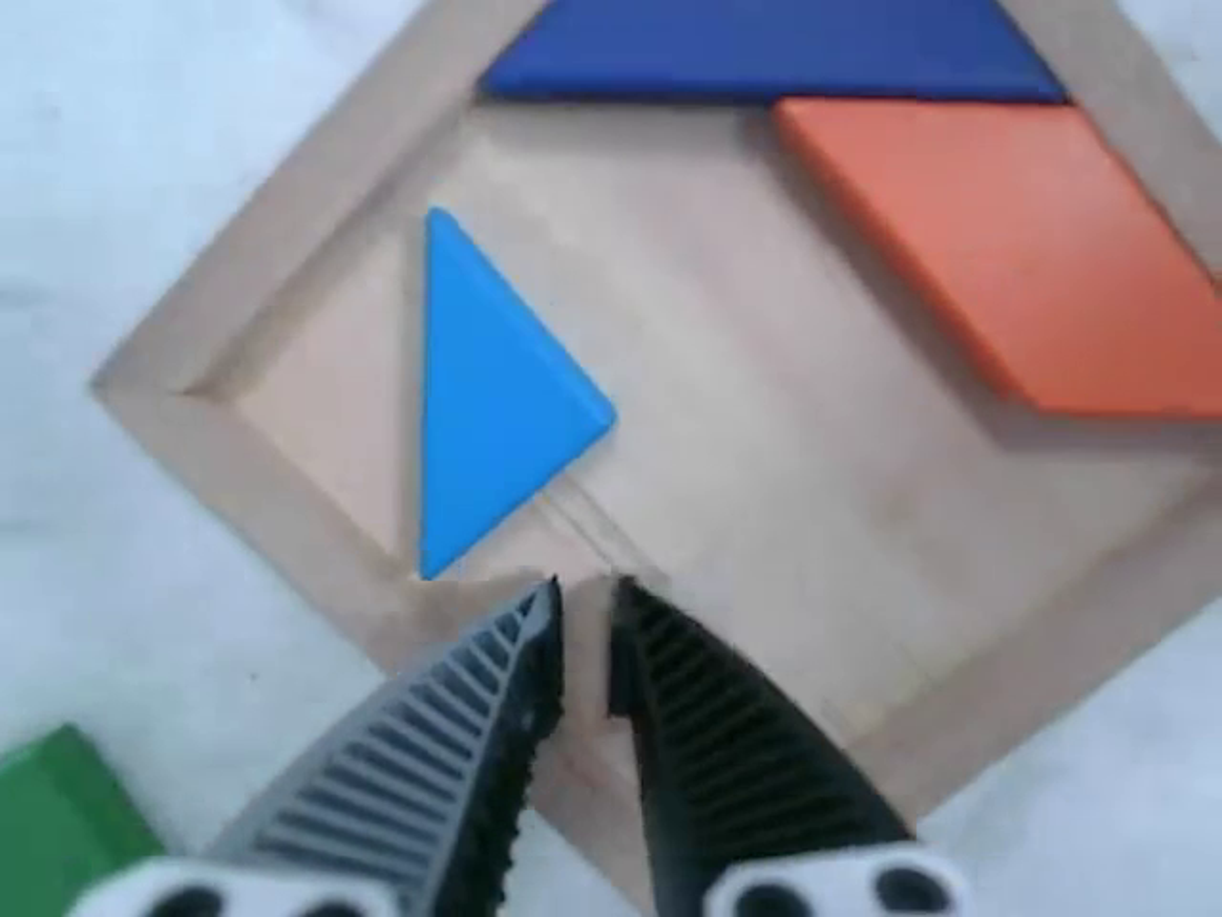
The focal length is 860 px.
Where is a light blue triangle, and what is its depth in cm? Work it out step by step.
Position in the image: (495, 392)
Edge pixels: (420, 393), (609, 399)
Span in pixels = sqrt((609 - 420)**2 + (399 - 393)**2) = 189 px
True span ~ 2.5 cm
Distance = focal length * true span / span in pixels = 860 * 2.5 / 189 = 11.4 cm
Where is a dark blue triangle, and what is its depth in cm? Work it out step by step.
Position in the image: (764, 46)
Edge pixels: (503, 52), (1035, 52)
Span in pixels = 1035 - 503 = 532 px
True span ~ 6.0 cm
Distance = focal length * true span / span in pixels = 860 * 6.0 / 532 = 9.7 cm
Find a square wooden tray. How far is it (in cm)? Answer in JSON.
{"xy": [251, 478], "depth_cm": 12.1}
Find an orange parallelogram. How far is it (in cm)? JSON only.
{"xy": [1012, 251], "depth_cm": 10.2}
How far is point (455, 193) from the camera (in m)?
0.111
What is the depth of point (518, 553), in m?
0.122
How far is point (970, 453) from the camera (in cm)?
11.6
